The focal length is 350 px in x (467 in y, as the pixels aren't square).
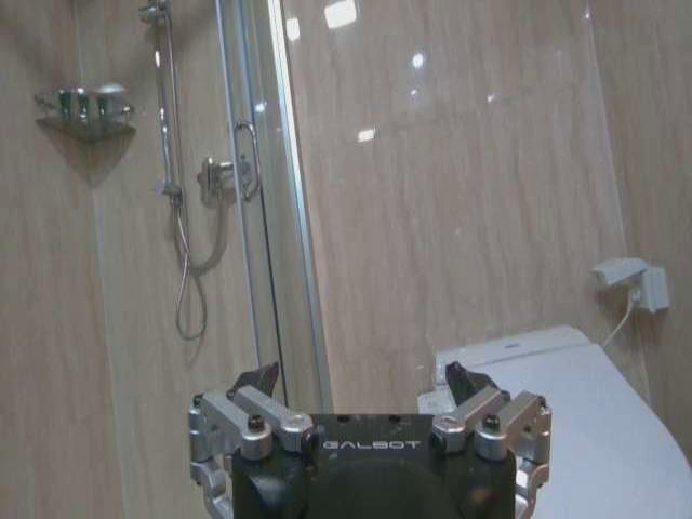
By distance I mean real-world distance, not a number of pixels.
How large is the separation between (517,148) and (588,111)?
0.254 m

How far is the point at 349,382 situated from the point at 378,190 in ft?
1.788

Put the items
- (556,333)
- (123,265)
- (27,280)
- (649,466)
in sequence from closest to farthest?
(649,466)
(556,333)
(27,280)
(123,265)

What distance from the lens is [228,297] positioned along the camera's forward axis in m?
1.343

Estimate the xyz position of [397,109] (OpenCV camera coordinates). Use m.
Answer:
(0.180, -0.428, 1.291)

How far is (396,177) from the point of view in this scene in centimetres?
131.0

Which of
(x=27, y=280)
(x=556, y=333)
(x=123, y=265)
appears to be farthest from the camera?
(x=123, y=265)

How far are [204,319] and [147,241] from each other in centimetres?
34.0

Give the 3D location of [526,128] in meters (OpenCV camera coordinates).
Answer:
(0.629, -0.364, 1.237)

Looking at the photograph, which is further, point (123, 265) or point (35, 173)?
point (123, 265)

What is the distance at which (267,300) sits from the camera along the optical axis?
0.940 meters

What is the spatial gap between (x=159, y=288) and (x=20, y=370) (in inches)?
17.44

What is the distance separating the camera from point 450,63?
1265mm

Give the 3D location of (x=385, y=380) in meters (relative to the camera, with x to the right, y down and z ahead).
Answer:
(0.135, 0.313, 1.279)

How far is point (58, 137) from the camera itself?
133.7 centimetres

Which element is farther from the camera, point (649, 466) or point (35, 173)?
point (35, 173)

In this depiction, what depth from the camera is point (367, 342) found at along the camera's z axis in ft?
4.260

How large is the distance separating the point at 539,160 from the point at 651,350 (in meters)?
0.569

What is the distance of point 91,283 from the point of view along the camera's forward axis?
4.569 feet

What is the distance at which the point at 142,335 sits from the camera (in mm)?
1405

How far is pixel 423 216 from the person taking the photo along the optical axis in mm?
1282

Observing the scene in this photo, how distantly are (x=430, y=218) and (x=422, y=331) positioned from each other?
30.6 cm
